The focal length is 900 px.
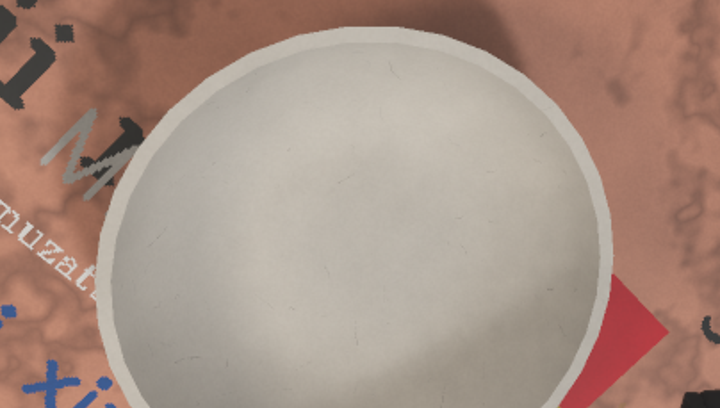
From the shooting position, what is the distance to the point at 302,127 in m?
0.20

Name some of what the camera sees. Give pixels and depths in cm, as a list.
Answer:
- bowl (353, 269): 21.3 cm

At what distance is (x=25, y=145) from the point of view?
197mm

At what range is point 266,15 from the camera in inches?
7.70

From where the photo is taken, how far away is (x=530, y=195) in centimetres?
20.3

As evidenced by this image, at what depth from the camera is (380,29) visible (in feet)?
0.56

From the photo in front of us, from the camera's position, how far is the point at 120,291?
0.597ft
